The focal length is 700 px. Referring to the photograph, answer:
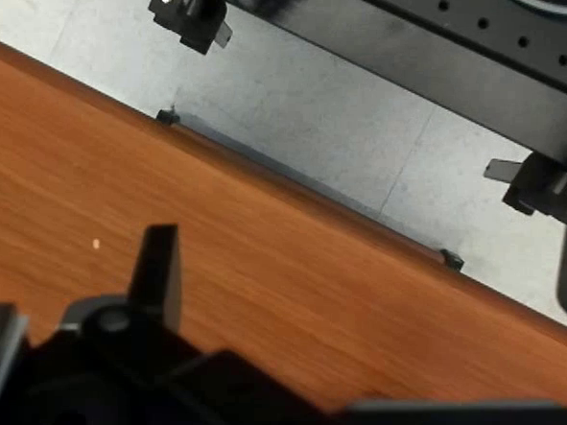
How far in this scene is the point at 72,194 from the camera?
0.423 meters

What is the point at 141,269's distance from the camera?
134 millimetres

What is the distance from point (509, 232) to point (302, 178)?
0.363 metres

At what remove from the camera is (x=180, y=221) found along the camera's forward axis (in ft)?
1.383

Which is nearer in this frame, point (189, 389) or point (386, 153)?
point (189, 389)

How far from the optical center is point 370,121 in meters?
1.198

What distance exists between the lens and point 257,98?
1.202 m

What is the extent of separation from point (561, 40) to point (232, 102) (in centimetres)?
81.7

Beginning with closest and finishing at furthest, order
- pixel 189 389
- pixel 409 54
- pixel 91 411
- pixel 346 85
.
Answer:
1. pixel 189 389
2. pixel 91 411
3. pixel 409 54
4. pixel 346 85

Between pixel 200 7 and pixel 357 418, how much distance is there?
0.420 m

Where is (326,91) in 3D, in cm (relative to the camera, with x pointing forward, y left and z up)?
(119.4, -7.3, 20.7)

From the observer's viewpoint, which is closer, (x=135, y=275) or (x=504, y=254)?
(x=135, y=275)

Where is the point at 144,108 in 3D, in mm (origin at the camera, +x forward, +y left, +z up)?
(1211, 243, 181)

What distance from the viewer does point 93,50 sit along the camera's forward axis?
1204mm

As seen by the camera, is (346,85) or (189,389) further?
(346,85)

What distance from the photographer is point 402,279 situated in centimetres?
42.1

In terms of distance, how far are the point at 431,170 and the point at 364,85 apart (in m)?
0.184

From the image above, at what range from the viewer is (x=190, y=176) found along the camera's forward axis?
1.373 ft

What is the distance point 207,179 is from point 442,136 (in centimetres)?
84.6

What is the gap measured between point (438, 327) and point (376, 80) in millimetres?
821

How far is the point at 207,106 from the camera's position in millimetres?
1208

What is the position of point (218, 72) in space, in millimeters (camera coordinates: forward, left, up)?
(1198, 113, 242)

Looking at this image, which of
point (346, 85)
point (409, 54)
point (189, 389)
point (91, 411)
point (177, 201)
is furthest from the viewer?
point (346, 85)
